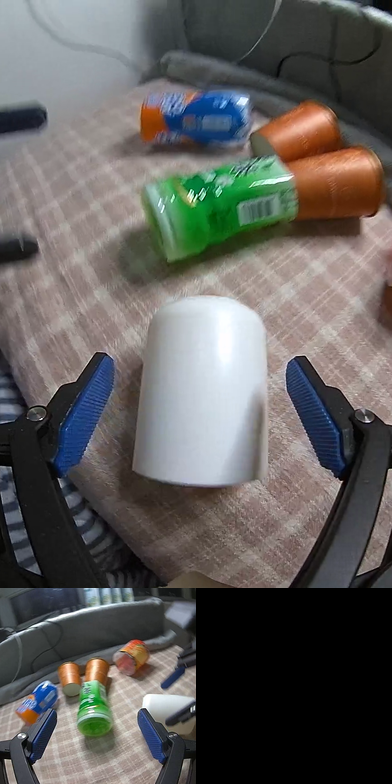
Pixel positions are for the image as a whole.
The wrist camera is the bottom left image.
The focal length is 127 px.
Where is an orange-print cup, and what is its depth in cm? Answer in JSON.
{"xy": [132, 657], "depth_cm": 33.5}
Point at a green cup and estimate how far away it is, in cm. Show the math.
Pixel: (94, 706)
Opposite edges: (78, 710), (108, 706)
Size in the image = sqrt((108 - 78)**2 + (710 - 706)**2) = 30 px
True size ~ 5.6 cm
Distance = focal length * true size / size in the image = 127 * 5.6 / 30 = 23.7 cm
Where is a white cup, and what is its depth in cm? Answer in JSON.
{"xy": [165, 706], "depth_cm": 17.4}
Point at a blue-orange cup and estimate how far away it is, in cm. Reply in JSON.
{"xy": [38, 702], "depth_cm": 27.5}
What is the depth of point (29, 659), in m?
0.395
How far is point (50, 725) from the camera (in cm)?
9.9
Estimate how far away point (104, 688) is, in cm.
31.0
